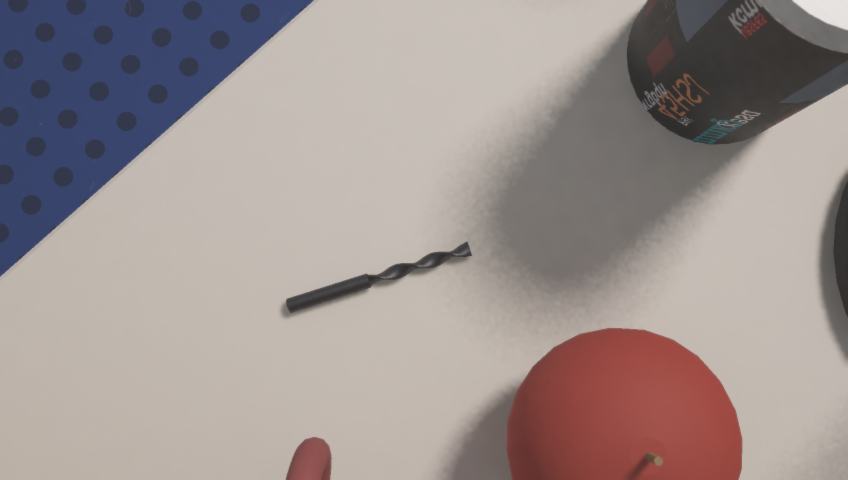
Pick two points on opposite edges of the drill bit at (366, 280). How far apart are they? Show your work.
True size: about 6.9 cm
Edge pixels: (287, 306), (469, 248)
Apparent size = sqrt((469 - 287)^2 + (306 - 248)^2) = 191 px
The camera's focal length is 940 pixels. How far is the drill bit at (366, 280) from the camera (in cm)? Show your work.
Distance from the camera = focal length * true size / apparent size = 940 * 6.9 / 191 = 34.0 cm
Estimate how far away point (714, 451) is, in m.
0.28
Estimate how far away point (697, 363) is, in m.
0.29
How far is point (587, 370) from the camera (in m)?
0.29
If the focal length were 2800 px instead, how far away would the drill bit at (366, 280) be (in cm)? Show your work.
Distance from the camera = focal length * true size / apparent size = 2800 * 6.9 / 191 = 101.2 cm
